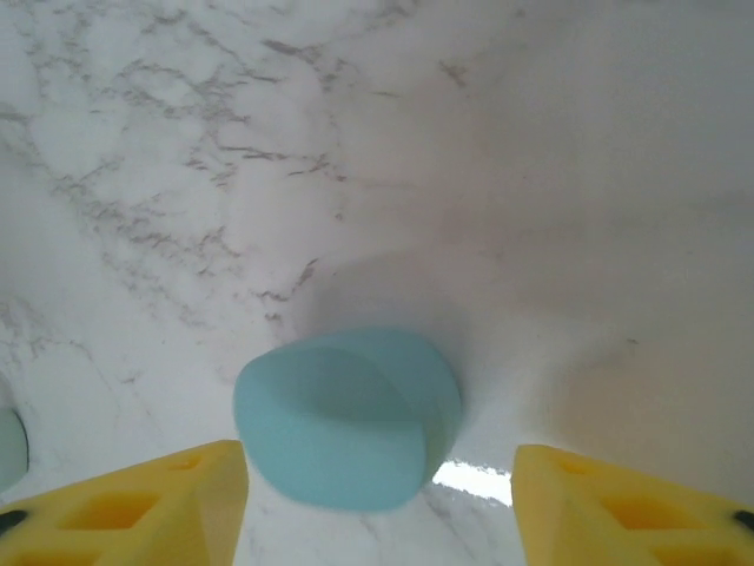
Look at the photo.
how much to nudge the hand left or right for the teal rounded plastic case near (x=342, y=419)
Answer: left by 0.008 metres
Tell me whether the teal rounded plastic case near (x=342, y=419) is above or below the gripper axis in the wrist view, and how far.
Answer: up by 0.004 metres
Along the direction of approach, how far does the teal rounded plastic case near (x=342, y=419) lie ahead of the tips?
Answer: 0.008 metres
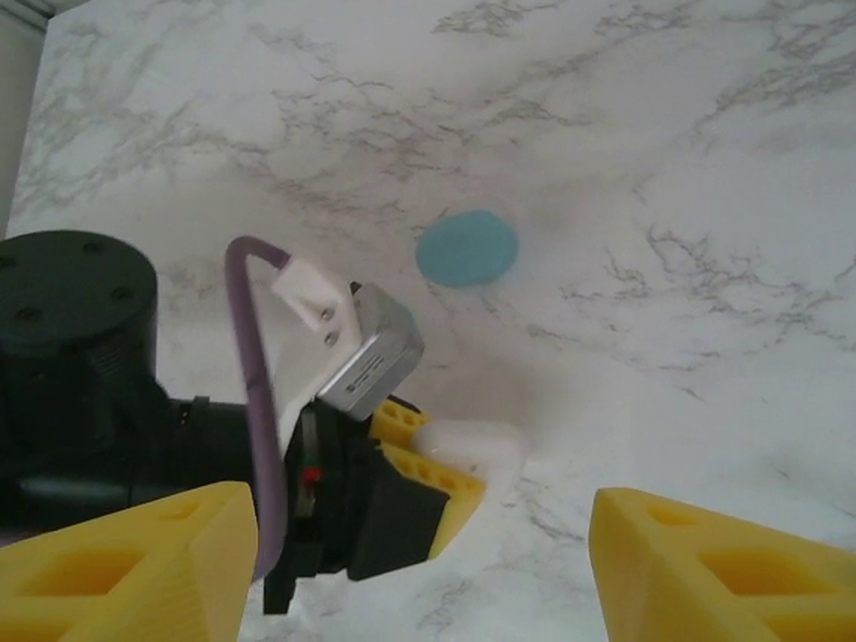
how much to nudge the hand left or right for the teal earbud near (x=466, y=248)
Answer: right by 0.025 metres
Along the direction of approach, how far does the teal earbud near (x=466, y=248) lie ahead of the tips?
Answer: 0.259 metres
